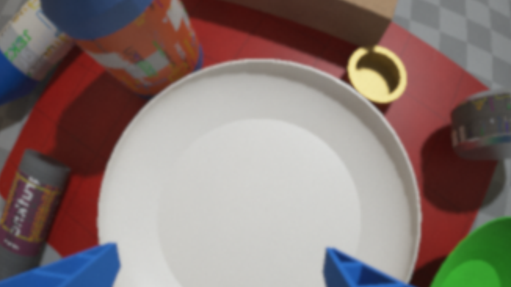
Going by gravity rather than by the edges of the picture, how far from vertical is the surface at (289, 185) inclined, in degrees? 90
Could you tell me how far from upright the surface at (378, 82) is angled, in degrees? 90
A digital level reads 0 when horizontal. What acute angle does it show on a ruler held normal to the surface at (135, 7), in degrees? 0
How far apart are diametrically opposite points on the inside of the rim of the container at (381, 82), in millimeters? 36
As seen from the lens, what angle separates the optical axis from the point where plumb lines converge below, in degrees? 12
